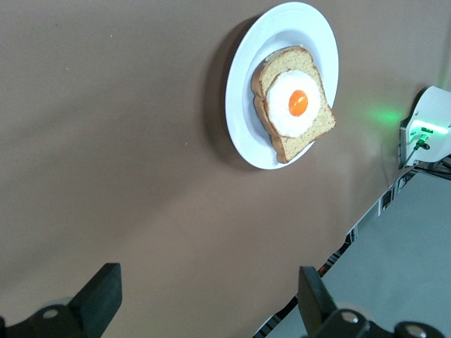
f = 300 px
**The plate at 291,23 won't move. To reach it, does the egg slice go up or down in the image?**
Up

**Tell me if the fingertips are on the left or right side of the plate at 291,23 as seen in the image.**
Left

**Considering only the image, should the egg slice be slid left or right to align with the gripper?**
Left

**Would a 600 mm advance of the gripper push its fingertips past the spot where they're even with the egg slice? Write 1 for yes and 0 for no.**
1

